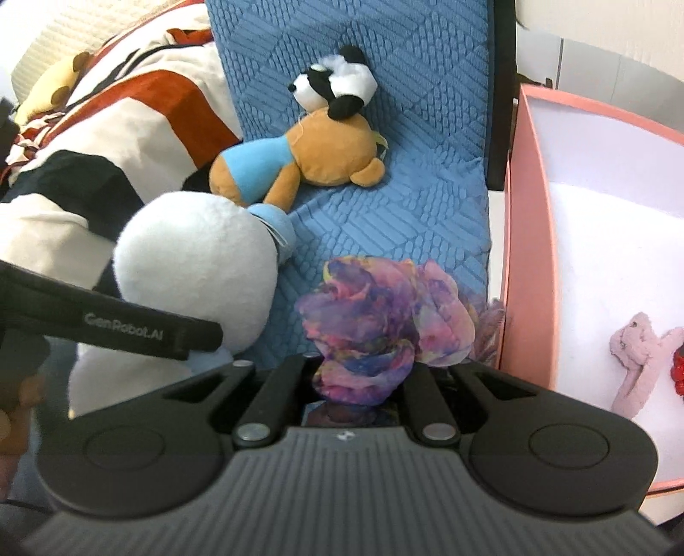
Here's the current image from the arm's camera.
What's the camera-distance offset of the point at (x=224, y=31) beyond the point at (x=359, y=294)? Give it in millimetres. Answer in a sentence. The point at (x=224, y=31) is 209mm farther back.
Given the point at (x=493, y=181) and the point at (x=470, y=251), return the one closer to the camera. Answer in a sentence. The nearer one is the point at (x=470, y=251).
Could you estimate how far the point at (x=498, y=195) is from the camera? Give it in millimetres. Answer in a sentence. It's about 319mm away.
